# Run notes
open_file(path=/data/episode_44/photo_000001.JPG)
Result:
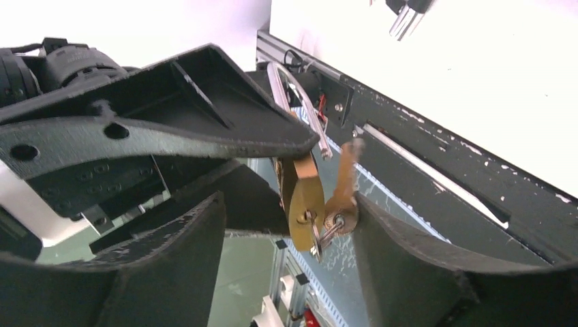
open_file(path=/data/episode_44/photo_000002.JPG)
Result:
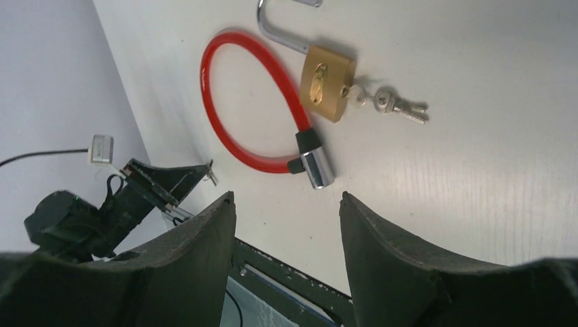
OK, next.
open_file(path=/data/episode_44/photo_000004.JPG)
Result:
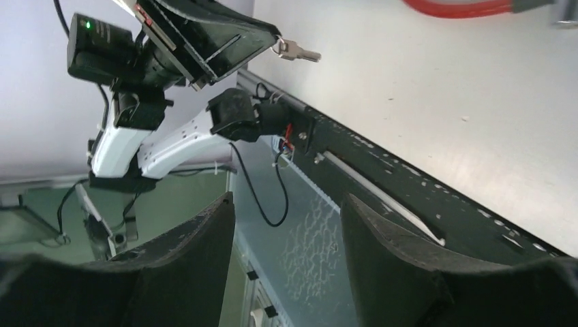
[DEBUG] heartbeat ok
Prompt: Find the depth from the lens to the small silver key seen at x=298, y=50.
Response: Approx. 10.7 inches.

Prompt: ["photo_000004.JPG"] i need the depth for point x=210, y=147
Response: Approx. 21.2 inches.

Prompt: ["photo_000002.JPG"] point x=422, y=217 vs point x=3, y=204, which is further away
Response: Point x=3, y=204.

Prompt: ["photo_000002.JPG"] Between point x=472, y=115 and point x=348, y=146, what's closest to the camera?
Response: Point x=472, y=115.

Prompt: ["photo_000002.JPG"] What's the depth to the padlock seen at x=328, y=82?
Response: Approx. 9.9 inches.

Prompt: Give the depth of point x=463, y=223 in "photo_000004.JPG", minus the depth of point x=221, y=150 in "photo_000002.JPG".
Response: -6.7 inches.

